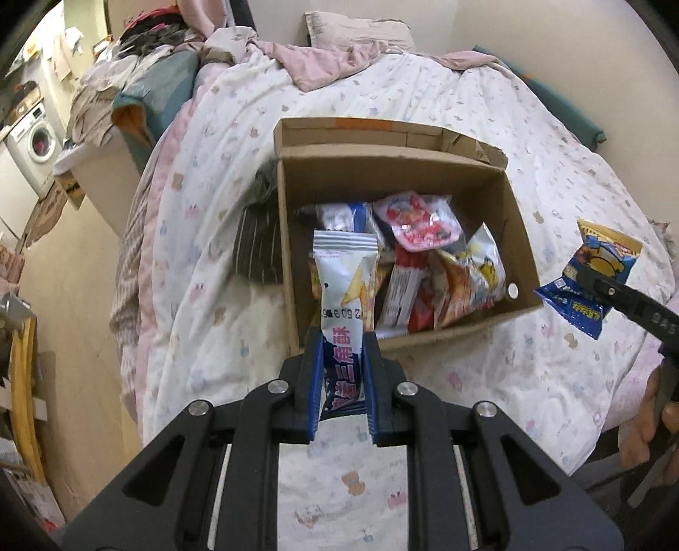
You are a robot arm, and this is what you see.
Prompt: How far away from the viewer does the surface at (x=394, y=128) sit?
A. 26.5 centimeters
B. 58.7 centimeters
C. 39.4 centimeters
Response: C

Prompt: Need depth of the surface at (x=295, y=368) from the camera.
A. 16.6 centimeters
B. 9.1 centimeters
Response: B

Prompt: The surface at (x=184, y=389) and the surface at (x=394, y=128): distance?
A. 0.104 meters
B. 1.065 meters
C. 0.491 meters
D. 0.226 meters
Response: C

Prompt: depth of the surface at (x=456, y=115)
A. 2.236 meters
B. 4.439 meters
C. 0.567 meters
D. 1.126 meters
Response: C

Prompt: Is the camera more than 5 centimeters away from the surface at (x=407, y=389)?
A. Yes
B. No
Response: A

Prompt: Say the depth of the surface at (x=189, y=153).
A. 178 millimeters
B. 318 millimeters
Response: B

